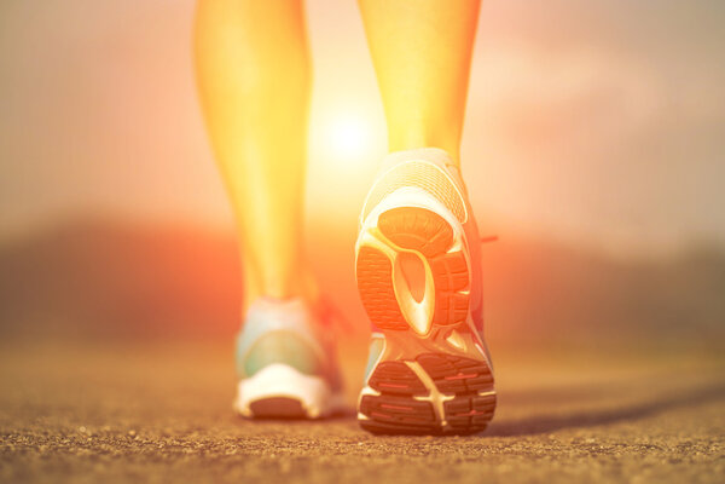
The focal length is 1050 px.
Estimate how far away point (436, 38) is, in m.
0.821
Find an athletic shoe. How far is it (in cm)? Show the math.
Location: (423, 300)
Edges: (413, 150), (430, 433)
Span in the image = √((430 - 413)² + (433 - 150)²) = 284 px
Physical span ≈ 20.9 cm
Distance from the camera = focal length × physical span / span in the image = 1050 × 20.9 / 284 = 77.3 cm
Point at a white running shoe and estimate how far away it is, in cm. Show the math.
Location: (286, 362)
Edges: (273, 299), (297, 418)
Span in the image = √((297 - 273)² + (418 - 299)²) = 121 px
Physical span ≈ 10.8 cm
Distance from the camera = focal length × physical span / span in the image = 1050 × 10.8 / 121 = 93.7 cm
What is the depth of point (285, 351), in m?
0.934
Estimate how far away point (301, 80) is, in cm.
99.8
